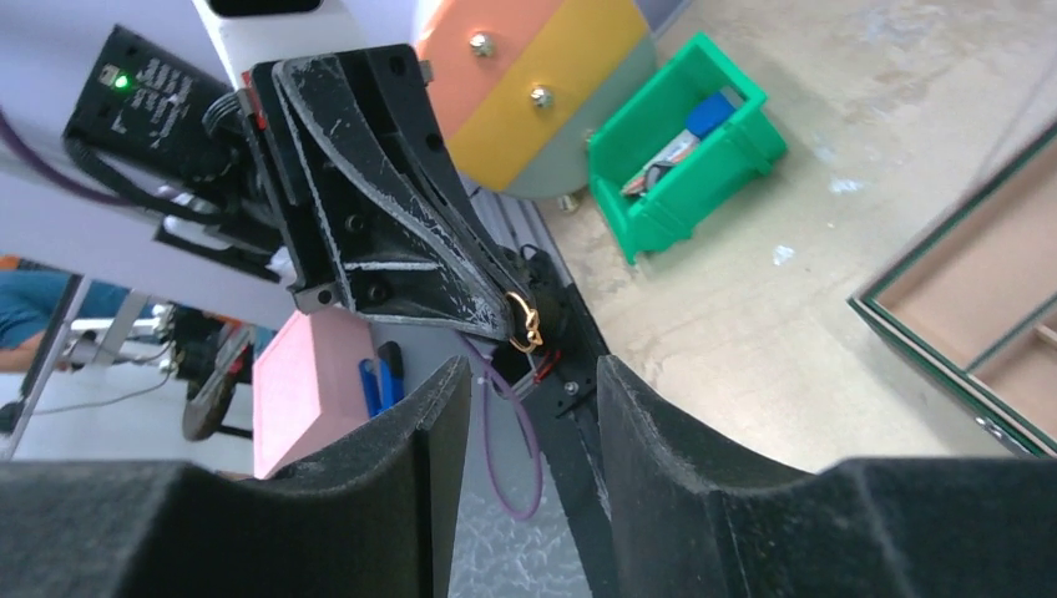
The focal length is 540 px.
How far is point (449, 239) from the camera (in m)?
0.188
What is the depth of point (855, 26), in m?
0.463
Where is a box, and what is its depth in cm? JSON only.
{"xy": [959, 304], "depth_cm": 31.4}
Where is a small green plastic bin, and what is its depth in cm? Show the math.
Location: (655, 221)
Edge pixels: (609, 222), (753, 83)
Apparent size = √((753 - 609)² + (222 - 83)²) = 200 px
Real size ≈ 17.6 cm
Depth = focal length × real size / apparent size = 540 × 17.6 / 200 = 47.5 cm
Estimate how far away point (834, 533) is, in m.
0.037
